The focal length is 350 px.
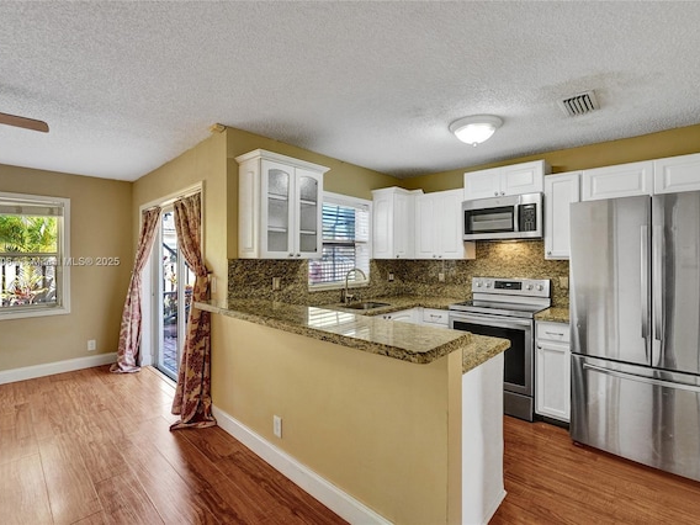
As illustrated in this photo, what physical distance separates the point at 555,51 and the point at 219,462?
129 inches

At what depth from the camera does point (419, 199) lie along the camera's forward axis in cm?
435

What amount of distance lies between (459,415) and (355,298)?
2.66m

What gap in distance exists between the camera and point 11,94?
7.73 feet

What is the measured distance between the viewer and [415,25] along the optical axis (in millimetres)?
1661

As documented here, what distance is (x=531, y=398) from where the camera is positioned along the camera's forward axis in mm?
3084

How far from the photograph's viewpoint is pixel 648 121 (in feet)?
9.08

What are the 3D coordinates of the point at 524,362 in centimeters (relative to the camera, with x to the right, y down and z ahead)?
(156, 90, 311)

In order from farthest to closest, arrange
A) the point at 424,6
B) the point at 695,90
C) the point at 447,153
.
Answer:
the point at 447,153 → the point at 695,90 → the point at 424,6

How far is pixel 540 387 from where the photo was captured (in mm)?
3054

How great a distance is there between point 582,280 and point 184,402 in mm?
3402

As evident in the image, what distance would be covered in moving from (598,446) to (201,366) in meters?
3.23

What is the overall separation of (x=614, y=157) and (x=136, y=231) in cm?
566

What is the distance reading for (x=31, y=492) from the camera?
2215 mm

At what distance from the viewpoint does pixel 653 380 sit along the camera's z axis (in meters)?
2.36

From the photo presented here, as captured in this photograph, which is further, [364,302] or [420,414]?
[364,302]

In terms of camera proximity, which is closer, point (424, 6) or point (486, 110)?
point (424, 6)

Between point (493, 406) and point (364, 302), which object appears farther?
point (364, 302)

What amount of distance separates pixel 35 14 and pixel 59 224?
3719 millimetres

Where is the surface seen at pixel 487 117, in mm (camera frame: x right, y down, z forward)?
(1046, -1100, 2663)

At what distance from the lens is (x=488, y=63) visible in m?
1.97

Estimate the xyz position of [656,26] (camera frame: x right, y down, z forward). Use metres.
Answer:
(1.45, -1.12, 1.64)

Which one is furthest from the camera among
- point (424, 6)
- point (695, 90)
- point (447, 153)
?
point (447, 153)
